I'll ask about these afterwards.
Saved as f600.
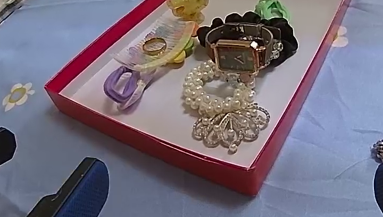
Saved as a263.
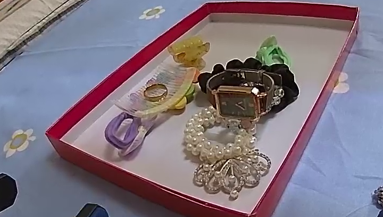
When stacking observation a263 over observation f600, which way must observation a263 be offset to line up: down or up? Up
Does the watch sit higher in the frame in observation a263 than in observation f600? No
